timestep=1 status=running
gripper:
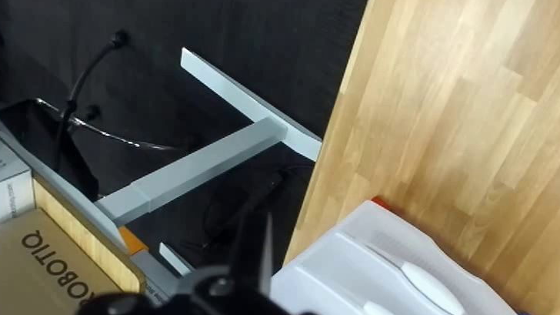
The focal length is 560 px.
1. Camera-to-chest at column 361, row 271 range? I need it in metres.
That's 0.62 metres.
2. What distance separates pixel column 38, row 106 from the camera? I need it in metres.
Maybe 2.22 metres.
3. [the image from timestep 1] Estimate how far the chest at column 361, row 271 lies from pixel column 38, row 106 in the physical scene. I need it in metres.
Roughly 1.92 metres.
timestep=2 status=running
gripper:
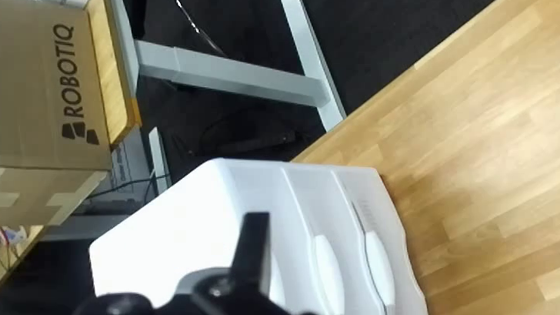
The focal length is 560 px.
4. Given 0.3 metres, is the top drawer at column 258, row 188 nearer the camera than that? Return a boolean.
false
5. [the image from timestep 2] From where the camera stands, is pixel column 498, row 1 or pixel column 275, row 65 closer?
Pixel column 498, row 1 is closer to the camera.
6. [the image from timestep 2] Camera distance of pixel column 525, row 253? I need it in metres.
Around 0.62 metres.
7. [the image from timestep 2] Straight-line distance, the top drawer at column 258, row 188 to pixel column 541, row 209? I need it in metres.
roughly 0.31 metres
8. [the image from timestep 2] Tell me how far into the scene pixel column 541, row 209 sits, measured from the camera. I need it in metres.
It's roughly 0.60 metres from the lens.
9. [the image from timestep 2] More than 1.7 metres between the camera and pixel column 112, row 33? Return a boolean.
false
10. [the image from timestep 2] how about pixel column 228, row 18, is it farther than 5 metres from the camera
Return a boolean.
false
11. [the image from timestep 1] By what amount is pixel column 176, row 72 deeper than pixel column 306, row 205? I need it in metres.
1.30 metres farther.
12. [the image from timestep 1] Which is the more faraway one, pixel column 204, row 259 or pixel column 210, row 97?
Pixel column 204, row 259, I'd say.
